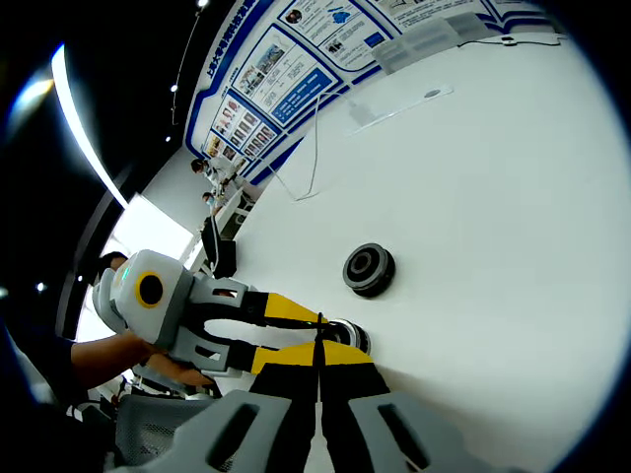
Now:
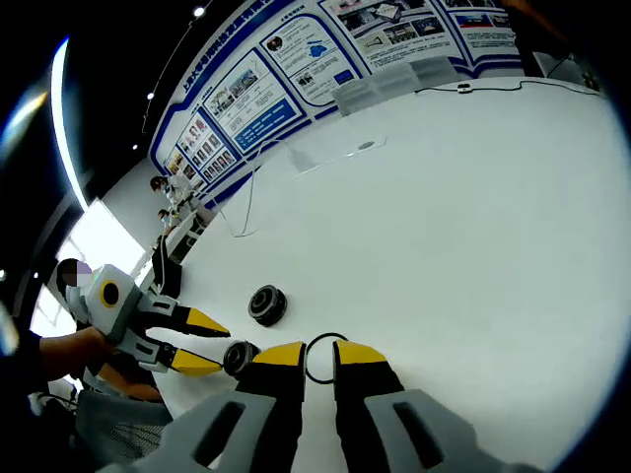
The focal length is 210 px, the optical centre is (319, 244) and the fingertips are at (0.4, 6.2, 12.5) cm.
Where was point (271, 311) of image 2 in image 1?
[380, 278]
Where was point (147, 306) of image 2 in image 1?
[204, 296]
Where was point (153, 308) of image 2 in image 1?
[213, 298]
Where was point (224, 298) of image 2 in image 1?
[292, 269]
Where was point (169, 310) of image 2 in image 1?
[236, 299]
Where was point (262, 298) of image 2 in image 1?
[366, 260]
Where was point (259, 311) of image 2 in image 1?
[363, 279]
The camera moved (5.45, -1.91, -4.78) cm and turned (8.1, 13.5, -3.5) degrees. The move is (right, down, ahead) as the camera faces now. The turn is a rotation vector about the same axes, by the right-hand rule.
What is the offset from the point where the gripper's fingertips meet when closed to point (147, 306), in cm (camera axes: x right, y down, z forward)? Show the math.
Same point in image 1: (204, 296)
Lens distortion: too large to triangulate
Depth by eye: about 16.6 cm
Right of the camera: about -19.1 cm
Down from the camera: about 6.9 cm
Offset = (right, down, depth) - fingertips = (-19.1, 6.9, 16.6) - (0.4, 6.2, 12.5) = (-19.5, 0.7, 4.1) cm
Between the fingers? no
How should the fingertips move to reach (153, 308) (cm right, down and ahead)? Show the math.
Same point in image 1: (213, 298)
Lens distortion: too large to triangulate
Depth by eye: about 16.7 cm
Right of the camera: about -18.2 cm
Down from the camera: about 7.0 cm
Offset = (right, down, depth) - fingertips = (-18.2, 7.0, 16.7) - (0.4, 6.2, 12.5) = (-18.6, 0.8, 4.2) cm
Between the fingers? no
